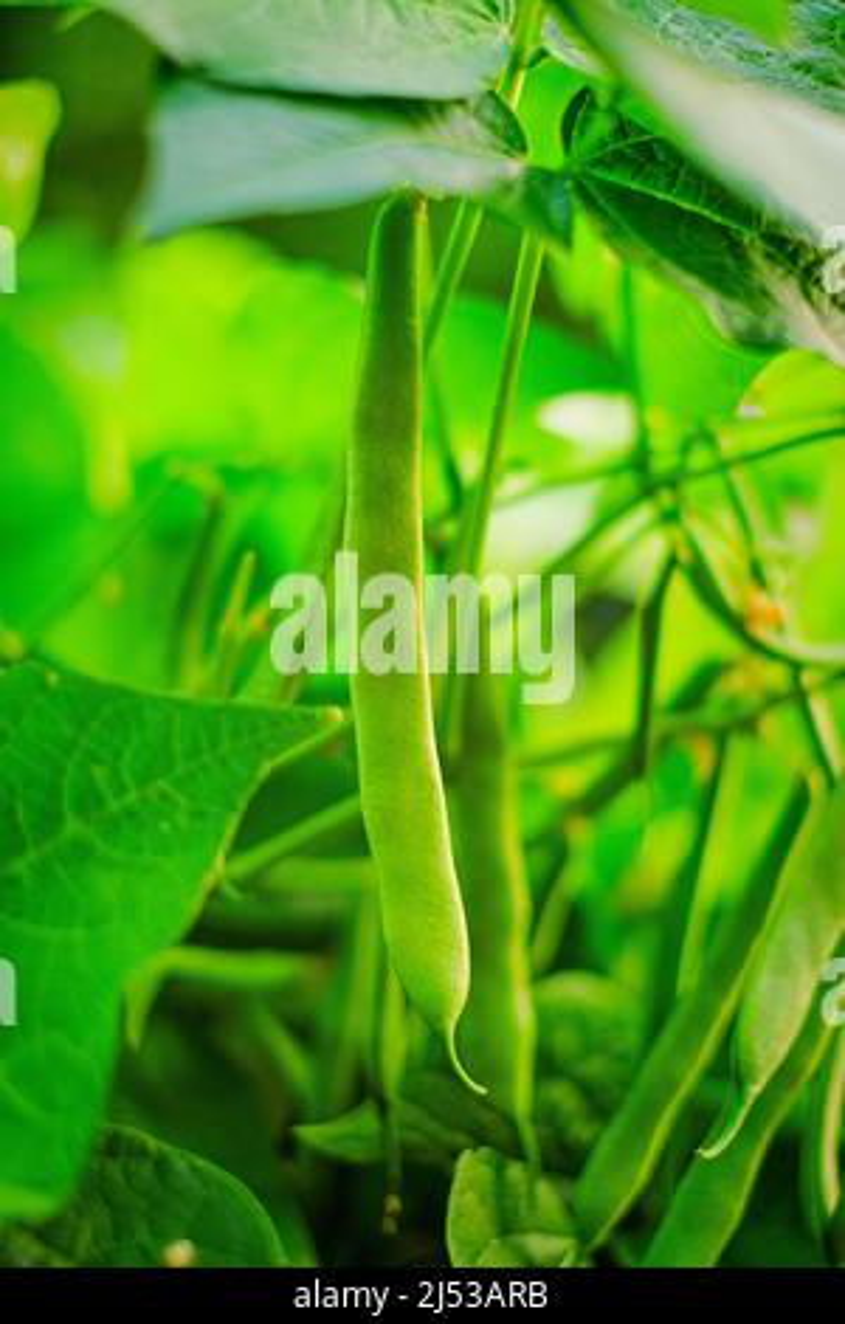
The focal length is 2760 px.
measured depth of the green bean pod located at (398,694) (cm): 38.9
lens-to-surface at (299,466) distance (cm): 58.2
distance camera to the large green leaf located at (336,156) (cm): 34.0
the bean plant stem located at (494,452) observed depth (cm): 43.0
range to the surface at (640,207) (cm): 38.5
